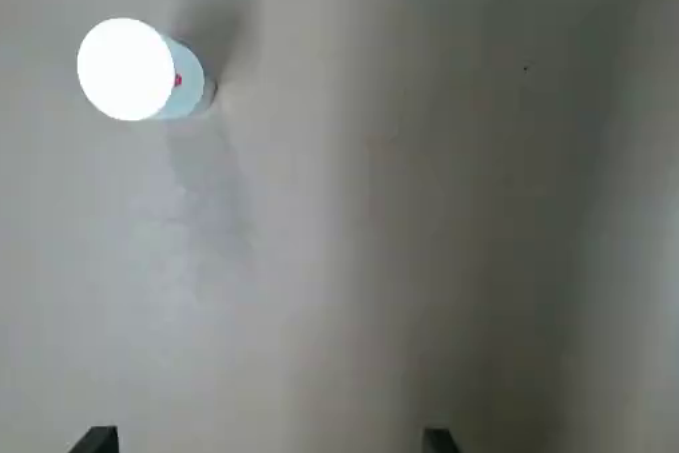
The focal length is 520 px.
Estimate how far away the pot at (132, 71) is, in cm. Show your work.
Real size ≈ 5.8 cm
Edge pixels: (119, 119), (166, 35)
Apparent size = √((166 − 119)² + (119 − 35)²) = 96 px
Distance from the camera = focal length × real size / apparent size = 520 × 5.8 / 96 = 31.4 cm
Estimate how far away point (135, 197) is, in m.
0.512
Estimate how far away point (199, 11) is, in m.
0.465
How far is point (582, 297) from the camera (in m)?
0.553
